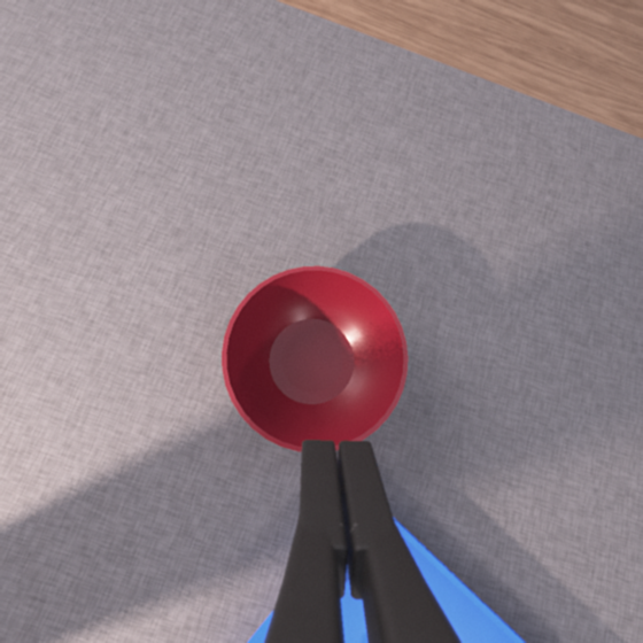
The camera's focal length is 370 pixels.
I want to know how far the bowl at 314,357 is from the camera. 0.282 m
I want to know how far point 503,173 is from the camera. 0.334 m
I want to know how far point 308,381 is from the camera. 0.279 m
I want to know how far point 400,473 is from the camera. 0.276 m
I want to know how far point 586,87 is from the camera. 1.387 m
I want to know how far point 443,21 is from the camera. 1.382 m
